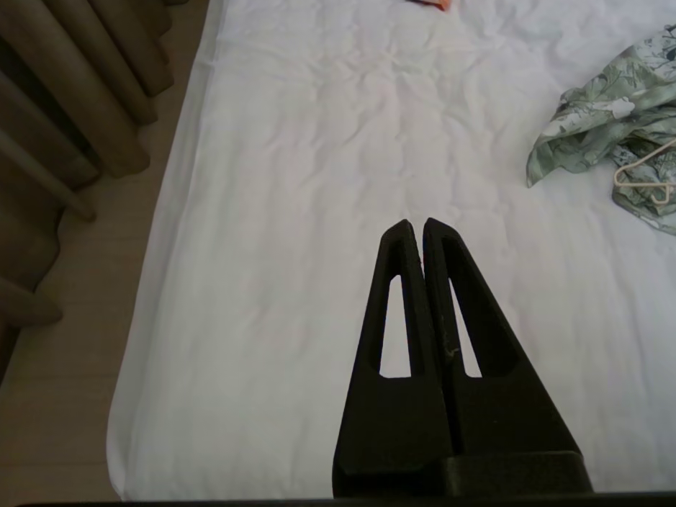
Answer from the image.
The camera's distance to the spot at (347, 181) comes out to 0.66 metres.
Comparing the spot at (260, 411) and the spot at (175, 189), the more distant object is the spot at (175, 189).
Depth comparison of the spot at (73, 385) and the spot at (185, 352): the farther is the spot at (73, 385).
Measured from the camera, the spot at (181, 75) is 1.69 metres away.
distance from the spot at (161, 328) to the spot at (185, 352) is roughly 0.05 metres
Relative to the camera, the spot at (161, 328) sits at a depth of 0.61 metres.
